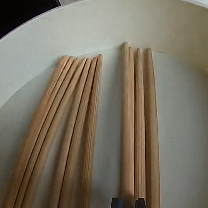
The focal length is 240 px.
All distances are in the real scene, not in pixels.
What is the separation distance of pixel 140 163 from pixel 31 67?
0.502 feet

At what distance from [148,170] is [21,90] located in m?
0.161

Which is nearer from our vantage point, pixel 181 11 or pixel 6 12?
pixel 181 11

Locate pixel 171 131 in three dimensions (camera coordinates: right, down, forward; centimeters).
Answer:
(4.7, 1.9, 16.0)

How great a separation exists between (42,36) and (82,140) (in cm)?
11.1

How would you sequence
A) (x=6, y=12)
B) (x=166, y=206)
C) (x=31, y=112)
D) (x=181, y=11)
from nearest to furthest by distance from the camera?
(x=166, y=206) → (x=181, y=11) → (x=31, y=112) → (x=6, y=12)

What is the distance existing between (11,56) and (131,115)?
13.4 centimetres

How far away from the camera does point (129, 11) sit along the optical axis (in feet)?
0.627

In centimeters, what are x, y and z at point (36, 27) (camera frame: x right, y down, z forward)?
(-6.4, -7.4, 21.2)

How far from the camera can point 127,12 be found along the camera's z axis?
0.193 meters

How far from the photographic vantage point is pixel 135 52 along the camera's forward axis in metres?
0.214

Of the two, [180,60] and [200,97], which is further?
[180,60]

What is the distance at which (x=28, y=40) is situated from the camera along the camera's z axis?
0.715 ft

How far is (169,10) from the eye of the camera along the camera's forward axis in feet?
0.555

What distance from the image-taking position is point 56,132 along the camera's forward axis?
7.45 inches

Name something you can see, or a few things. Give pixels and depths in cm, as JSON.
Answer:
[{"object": "smaller", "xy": [141, 128], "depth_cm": 16.4}]

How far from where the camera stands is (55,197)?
6.00 inches

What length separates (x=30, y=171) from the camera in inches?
6.80
